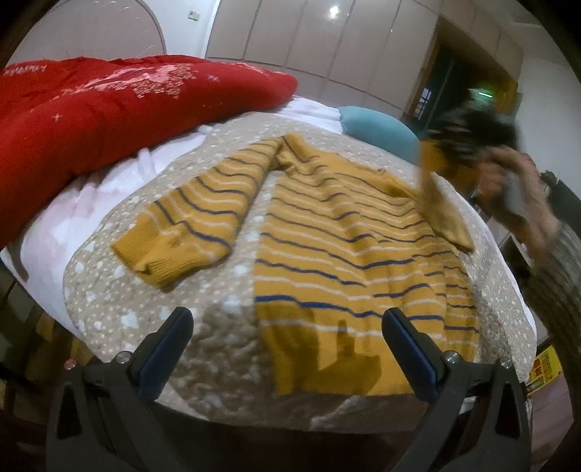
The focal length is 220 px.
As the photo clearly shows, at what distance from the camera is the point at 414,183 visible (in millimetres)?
598

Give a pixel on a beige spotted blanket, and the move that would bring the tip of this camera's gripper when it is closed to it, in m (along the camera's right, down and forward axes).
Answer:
(145, 301), offset (-0.126, 0.018, 0.033)

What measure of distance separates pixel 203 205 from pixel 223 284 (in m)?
0.117

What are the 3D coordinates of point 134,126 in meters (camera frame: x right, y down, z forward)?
(-0.274, -0.205, 0.285)

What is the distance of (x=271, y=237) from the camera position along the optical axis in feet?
0.840

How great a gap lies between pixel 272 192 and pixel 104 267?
253 millimetres

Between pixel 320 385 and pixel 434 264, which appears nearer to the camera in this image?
pixel 320 385

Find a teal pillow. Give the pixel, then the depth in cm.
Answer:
[378,127], 77.6 cm

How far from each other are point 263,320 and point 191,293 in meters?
0.067

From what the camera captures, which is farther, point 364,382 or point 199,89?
point 199,89

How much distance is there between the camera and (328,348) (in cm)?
17.3

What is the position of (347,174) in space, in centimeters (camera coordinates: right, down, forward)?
(12.4, -14.4, 44.6)

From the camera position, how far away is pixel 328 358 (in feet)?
0.553

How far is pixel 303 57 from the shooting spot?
149.6cm

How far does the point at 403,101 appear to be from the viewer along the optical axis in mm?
1678

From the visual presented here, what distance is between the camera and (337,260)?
0.258 metres

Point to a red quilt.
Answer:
(109, 116)

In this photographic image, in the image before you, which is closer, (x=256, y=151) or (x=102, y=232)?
(x=102, y=232)

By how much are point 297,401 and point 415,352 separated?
0.472 feet

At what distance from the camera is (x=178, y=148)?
1.231ft

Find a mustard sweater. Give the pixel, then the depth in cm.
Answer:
[345, 247], 28.2 cm
